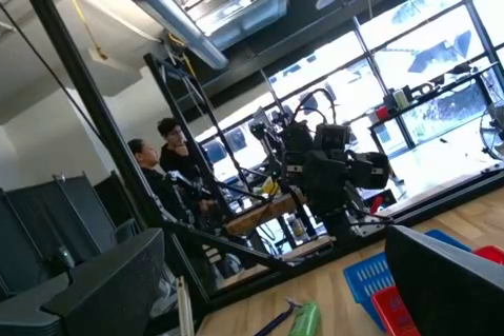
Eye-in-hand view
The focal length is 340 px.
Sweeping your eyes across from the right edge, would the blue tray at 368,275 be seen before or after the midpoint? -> before
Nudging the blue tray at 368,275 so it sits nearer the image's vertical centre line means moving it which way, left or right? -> left
